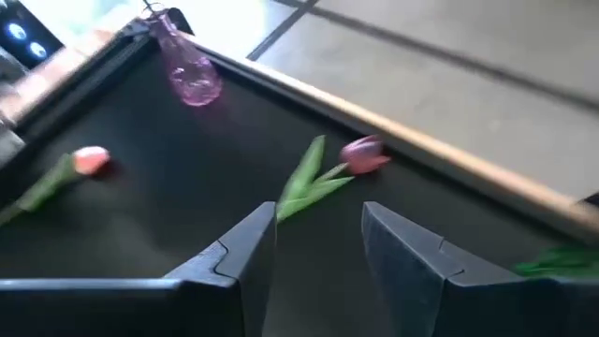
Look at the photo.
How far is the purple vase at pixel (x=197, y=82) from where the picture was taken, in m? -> 0.444m.
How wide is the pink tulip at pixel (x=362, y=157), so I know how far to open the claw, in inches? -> Best guess: 1.8in.
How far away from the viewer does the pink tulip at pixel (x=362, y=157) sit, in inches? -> I'd say 13.9in.
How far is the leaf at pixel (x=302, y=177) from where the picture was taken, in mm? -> It's about 365mm away.
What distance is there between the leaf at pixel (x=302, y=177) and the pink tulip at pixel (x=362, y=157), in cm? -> Best guess: 7.4cm.
